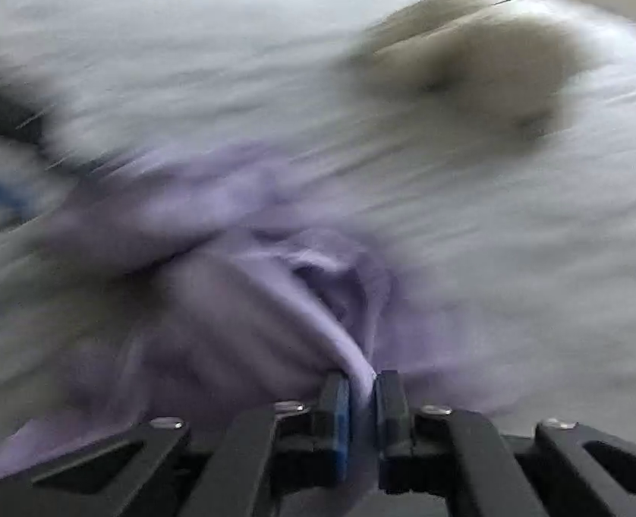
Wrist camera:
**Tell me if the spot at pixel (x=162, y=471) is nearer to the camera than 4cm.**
no

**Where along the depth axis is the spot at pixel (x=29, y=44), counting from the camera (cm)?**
~66.7cm

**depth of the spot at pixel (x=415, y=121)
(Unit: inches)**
~20.5in

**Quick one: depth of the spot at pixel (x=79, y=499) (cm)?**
~6.5cm

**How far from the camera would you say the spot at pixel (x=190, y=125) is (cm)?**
~46.8cm

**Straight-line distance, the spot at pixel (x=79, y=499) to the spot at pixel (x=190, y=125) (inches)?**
~17.1in

